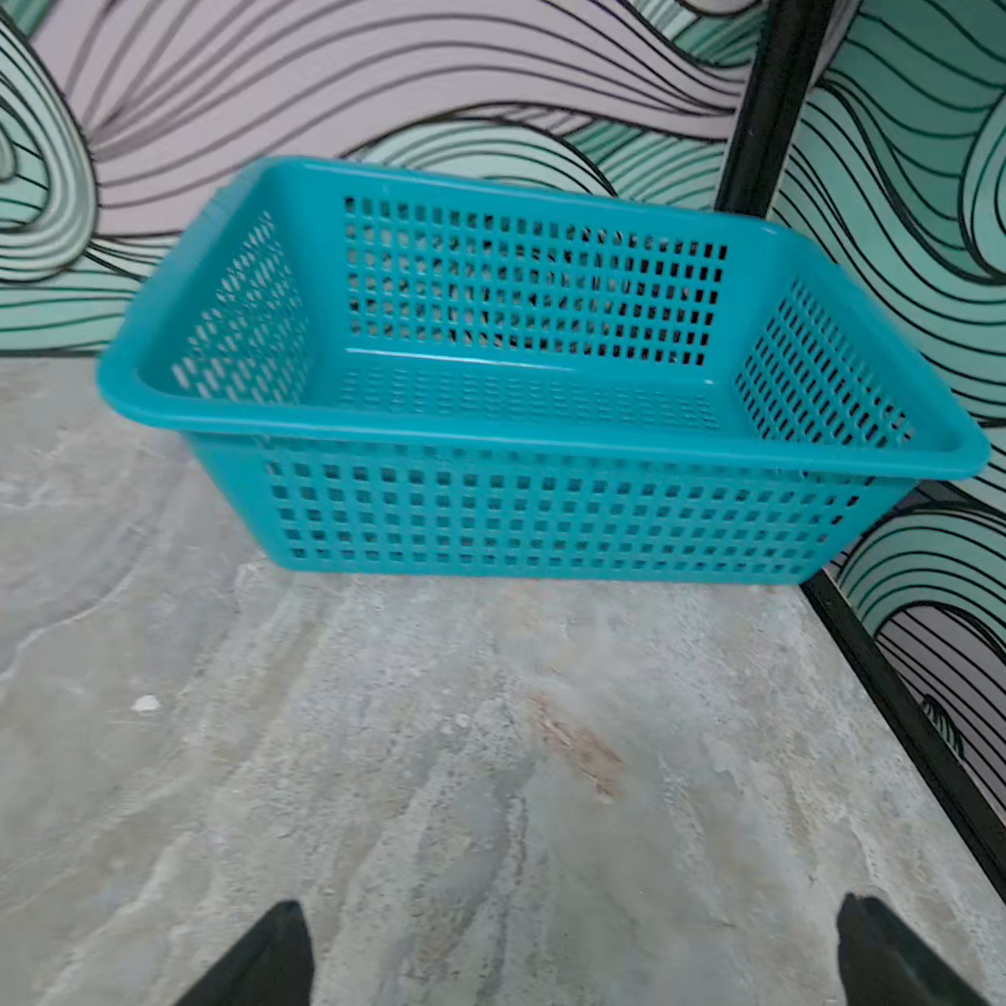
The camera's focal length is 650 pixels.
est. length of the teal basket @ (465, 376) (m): 0.34
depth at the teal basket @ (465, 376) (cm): 44
